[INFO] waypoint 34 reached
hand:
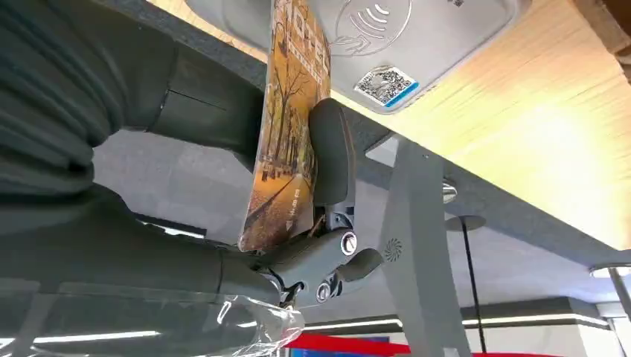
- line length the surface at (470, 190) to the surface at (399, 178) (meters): 0.80
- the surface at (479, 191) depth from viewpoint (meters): 1.90
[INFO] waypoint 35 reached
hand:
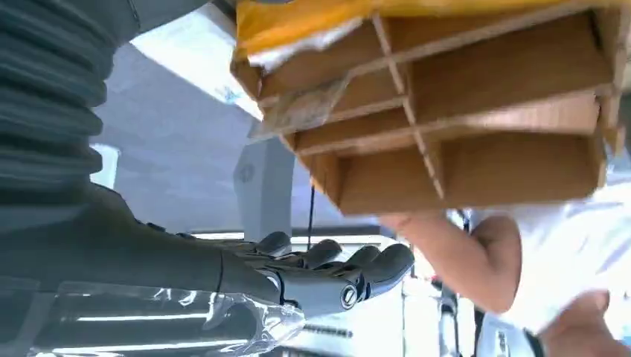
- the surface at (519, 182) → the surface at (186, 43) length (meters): 0.27
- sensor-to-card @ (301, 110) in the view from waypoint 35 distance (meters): 0.18
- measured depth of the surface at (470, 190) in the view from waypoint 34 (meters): 1.90
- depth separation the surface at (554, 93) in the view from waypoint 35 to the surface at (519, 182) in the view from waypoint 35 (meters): 0.07
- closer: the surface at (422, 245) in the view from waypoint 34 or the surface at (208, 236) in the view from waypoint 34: surface at (422, 245) in the view from waypoint 34
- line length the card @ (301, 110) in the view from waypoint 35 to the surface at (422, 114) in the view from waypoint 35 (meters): 0.08
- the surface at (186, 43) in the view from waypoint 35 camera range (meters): 0.25
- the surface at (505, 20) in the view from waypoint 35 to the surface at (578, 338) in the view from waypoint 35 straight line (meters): 0.77
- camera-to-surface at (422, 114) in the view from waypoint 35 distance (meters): 0.21
